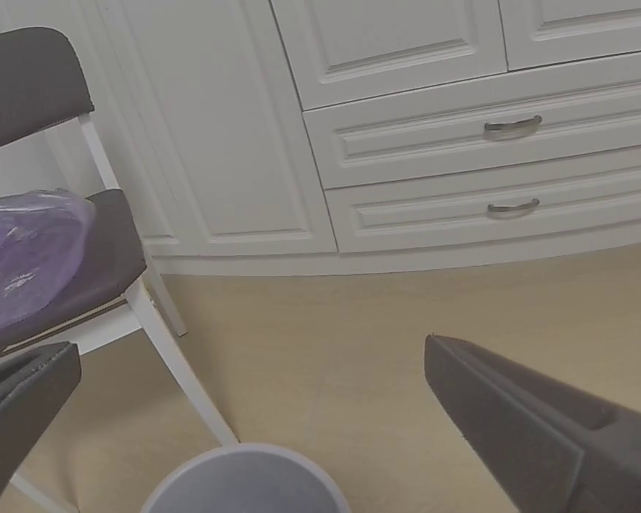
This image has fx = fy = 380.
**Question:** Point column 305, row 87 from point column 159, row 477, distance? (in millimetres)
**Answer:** Approx. 788 millimeters.

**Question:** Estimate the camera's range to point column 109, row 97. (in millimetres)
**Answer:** Approx. 770 millimeters.

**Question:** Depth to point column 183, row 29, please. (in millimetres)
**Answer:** Approx. 636 millimeters.

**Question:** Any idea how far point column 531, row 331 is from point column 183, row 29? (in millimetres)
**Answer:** Approx. 924 millimeters.

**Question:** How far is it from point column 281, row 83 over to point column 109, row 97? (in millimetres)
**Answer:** Approx. 455 millimeters.

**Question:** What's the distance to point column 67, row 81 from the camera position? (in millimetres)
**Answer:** Approx. 536 millimeters.

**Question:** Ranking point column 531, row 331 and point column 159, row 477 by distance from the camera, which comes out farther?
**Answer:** Point column 531, row 331.

